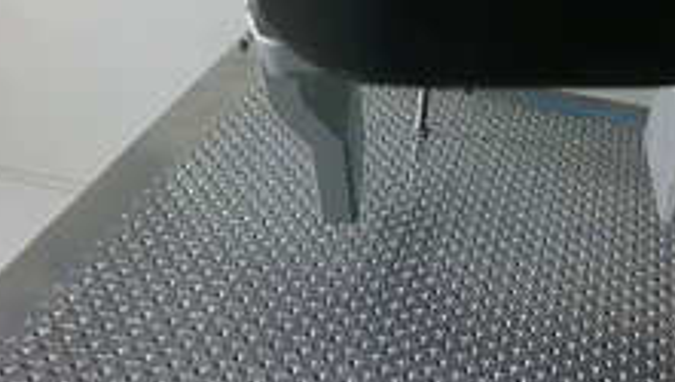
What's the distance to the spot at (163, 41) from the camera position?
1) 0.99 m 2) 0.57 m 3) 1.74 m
3

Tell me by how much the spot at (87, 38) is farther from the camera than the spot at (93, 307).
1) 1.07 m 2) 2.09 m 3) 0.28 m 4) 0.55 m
1

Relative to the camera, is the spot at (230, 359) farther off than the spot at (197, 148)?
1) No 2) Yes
1

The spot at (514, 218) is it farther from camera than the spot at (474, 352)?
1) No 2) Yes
2

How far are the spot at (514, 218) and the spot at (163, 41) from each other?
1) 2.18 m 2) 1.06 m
2

